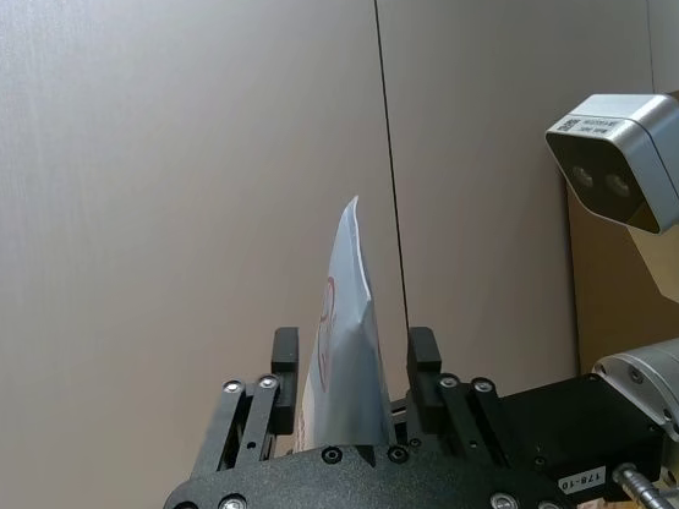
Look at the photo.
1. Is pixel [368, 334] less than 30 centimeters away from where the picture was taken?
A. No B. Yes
B
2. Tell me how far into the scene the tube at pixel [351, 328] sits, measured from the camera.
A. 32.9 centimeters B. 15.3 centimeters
B
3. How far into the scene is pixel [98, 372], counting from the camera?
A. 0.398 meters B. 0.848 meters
A
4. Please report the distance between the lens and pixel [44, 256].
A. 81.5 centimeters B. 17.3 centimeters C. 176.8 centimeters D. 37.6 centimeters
D
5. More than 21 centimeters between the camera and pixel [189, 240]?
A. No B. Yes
B
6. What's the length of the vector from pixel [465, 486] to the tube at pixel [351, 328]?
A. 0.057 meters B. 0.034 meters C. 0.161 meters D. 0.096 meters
A
